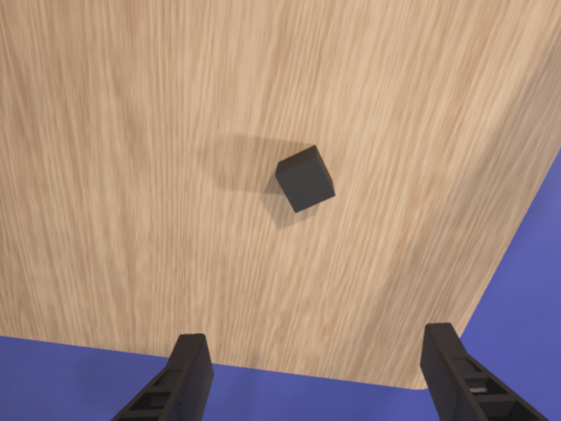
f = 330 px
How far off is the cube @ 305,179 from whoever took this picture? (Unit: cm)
21.8 cm

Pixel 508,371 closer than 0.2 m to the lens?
no

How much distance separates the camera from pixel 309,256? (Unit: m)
0.279 m

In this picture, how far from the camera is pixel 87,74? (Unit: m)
0.230 m

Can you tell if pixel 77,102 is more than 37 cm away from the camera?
no

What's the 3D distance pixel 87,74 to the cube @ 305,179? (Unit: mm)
158 mm

